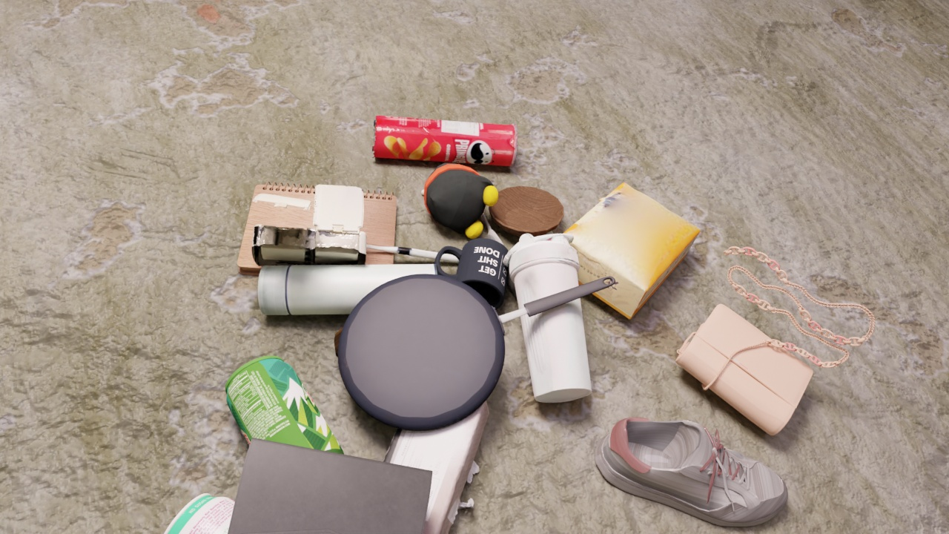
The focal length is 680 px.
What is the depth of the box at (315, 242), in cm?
85.4
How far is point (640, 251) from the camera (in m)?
0.97
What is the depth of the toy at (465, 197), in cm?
103.2
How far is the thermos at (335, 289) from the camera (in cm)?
89.1
